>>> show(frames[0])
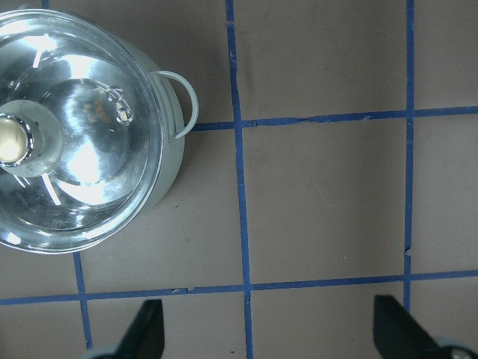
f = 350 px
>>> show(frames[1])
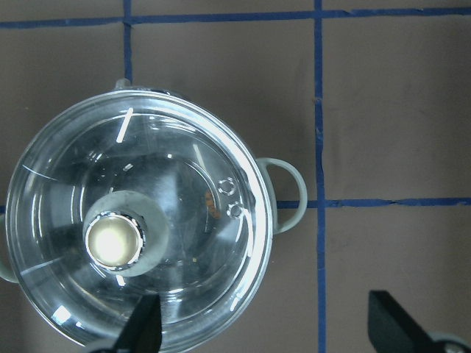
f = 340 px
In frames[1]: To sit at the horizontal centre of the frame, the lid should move right.
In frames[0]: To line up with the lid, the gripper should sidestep left.
